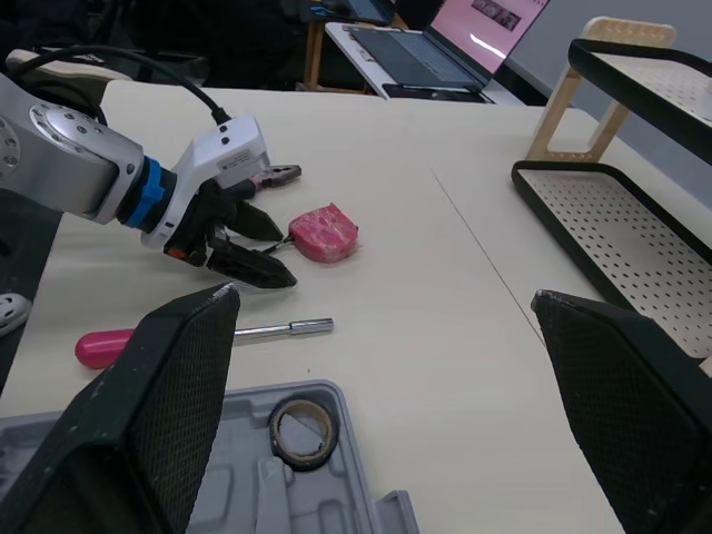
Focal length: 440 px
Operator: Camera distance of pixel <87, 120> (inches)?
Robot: Approximately 11.3 inches
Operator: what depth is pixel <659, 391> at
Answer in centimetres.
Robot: Approximately 6.3 centimetres
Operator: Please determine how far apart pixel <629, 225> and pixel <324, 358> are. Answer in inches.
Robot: Approximately 15.3 inches
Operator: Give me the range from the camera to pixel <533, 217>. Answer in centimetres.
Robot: Approximately 50.3 centimetres
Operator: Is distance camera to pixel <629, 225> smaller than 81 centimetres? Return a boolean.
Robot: True
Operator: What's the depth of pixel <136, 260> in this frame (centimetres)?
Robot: Approximately 35.8 centimetres
